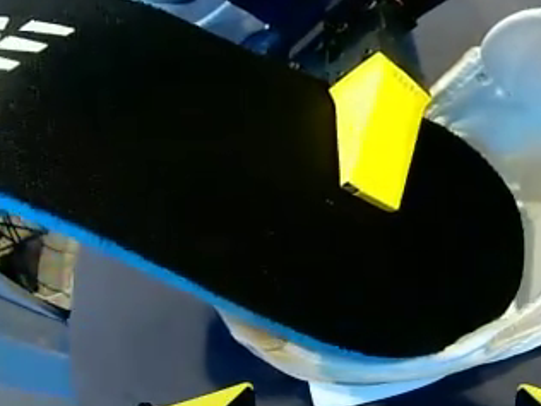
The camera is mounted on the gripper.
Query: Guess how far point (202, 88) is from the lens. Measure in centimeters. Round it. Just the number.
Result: 8
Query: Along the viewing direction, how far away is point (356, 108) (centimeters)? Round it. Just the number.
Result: 9
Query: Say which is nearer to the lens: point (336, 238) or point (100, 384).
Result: point (336, 238)
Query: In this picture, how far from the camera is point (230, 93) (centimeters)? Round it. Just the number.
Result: 8
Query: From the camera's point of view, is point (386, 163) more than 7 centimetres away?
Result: yes
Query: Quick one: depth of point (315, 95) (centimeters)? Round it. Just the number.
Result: 9
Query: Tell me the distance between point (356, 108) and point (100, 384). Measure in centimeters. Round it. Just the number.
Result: 28
